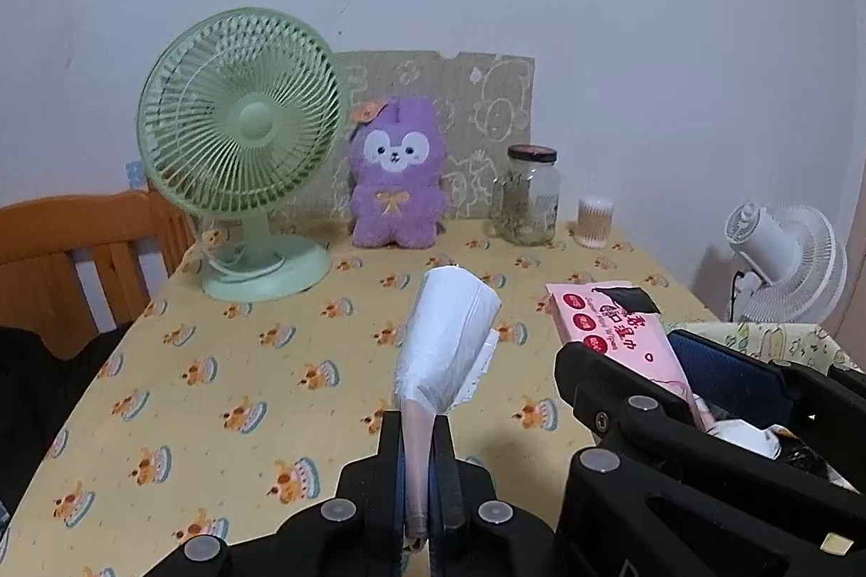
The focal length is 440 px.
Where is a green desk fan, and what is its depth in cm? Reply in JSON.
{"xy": [240, 115], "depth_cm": 35.2}
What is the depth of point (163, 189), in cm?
36.5
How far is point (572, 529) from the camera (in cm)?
6.2
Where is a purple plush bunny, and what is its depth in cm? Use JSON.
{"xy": [398, 153], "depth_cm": 58.2}
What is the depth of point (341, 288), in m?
0.521
